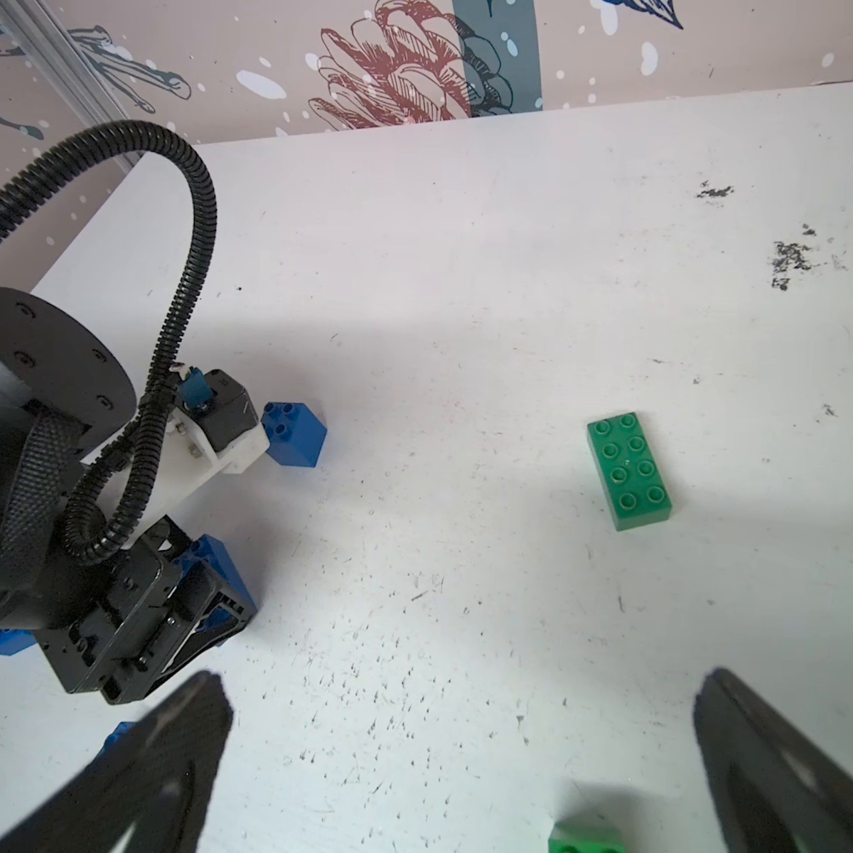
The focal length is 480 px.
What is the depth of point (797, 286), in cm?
34.9
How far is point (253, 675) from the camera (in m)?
0.302
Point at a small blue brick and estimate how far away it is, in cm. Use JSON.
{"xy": [296, 433], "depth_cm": 34.6}
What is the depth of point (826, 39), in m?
0.450
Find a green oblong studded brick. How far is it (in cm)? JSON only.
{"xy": [632, 487], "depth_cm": 28.6}
